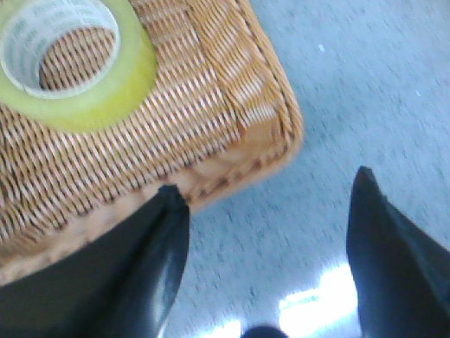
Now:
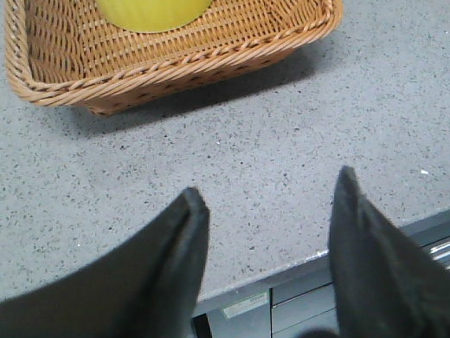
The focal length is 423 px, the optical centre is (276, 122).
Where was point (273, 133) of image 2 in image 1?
[239, 243]
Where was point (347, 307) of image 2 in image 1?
on the gripper
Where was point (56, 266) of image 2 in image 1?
out of view
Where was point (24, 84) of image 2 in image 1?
out of view
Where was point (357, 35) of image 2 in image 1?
[322, 103]
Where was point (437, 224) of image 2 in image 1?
hidden
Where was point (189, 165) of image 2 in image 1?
hidden
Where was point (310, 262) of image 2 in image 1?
out of view
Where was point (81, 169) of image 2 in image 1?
hidden
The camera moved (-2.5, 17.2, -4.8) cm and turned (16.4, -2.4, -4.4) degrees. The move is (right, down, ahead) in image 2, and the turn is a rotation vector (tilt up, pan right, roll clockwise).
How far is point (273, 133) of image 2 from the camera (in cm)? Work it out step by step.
Match in image 1: (239, 243)
Lens distortion: small
Corrected for the turn = (239, 243) rotated by (-16.4, 2.4, 4.4) degrees = (238, 386)
Shift in y = 386 - 133 = 253 px
Pixels from centre = 386 - 122 = 264 px
Depth = (focal length × move down - pixels from centre × move ahead) / shift = (423 × 17.2 - 264 × (-4.8)) / 253 = (7275.6 - (-1267.2)) / 253 = 8542.8 / 253 = 33.8 cm
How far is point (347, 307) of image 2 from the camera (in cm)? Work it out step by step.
Match in image 1: it moves with the camera, so can't triangulate
Depth ≈ 9.9 cm
